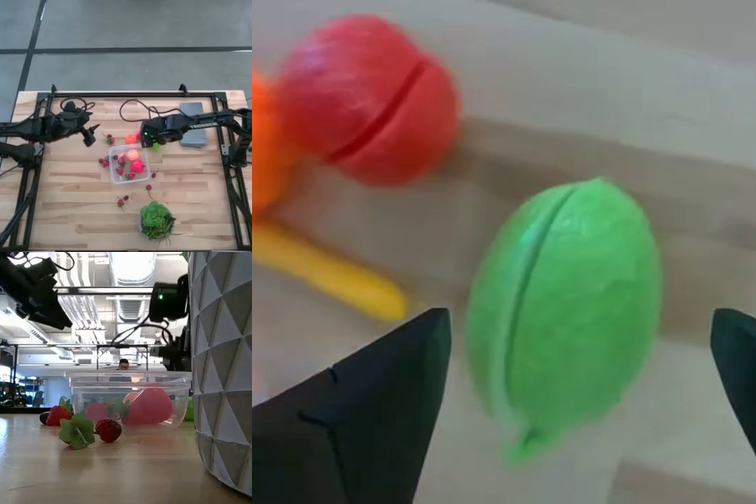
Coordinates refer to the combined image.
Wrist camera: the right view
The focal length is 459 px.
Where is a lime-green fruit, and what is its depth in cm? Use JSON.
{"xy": [565, 315], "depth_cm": 10.7}
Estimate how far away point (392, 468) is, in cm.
7.4
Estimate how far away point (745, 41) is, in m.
0.137
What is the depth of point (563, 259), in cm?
10.6
